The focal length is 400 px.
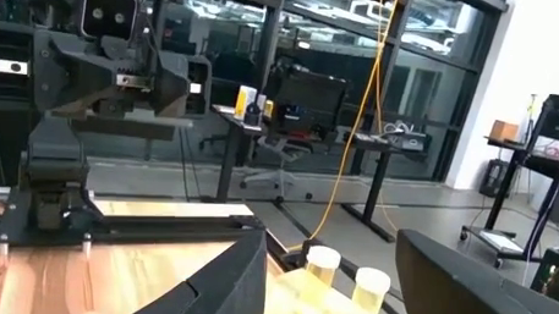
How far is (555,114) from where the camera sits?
3.031 meters

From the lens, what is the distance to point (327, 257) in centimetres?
32.7

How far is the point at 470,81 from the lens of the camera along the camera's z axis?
5359mm

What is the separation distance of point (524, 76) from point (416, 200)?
223.3 cm

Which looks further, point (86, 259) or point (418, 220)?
point (418, 220)

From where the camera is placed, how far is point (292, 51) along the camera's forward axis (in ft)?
13.543

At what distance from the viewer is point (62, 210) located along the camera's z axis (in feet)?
2.097

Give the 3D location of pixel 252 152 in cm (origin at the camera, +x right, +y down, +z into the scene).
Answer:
(-25.9, -4.5, 394.5)

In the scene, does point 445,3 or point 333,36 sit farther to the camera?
point 445,3

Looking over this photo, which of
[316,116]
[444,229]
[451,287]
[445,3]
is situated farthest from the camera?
[445,3]

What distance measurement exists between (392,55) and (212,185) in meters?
2.583

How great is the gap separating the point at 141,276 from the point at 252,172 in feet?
10.914

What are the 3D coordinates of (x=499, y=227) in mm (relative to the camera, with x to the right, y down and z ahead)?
(2334, 750, 4016)

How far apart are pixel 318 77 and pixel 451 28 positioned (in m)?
3.212

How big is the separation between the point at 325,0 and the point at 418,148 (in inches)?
72.34

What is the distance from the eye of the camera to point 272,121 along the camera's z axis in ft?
9.228

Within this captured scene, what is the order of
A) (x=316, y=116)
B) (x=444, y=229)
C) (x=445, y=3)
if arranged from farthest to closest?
(x=445, y=3) > (x=444, y=229) > (x=316, y=116)

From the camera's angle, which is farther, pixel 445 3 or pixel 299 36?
pixel 445 3

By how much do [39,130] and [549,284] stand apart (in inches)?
119.35

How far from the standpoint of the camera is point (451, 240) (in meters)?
3.695

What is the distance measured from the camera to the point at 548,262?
8.360 ft

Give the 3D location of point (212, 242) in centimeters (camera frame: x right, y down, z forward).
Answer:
(-12.8, 16.5, 75.9)

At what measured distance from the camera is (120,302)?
1.754ft
